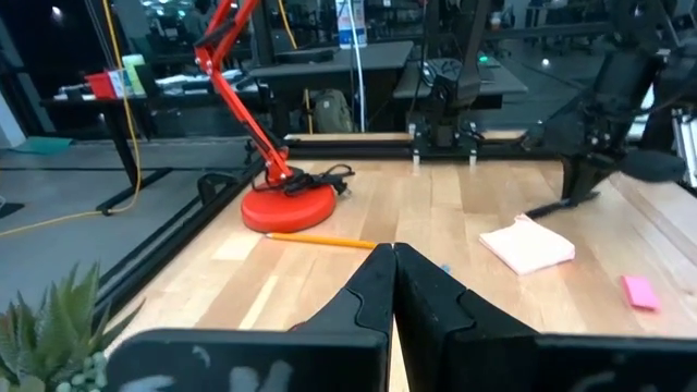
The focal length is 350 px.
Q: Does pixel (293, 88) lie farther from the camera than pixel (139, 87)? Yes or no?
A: no
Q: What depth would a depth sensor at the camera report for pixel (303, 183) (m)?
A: 0.546 m
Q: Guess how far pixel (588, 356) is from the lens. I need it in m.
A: 0.034 m
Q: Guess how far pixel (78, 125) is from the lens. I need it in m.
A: 4.081 m
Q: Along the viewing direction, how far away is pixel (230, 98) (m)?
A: 0.559 m
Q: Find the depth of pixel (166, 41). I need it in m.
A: 3.419 m
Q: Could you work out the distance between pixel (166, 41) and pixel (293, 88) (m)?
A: 3.094 m
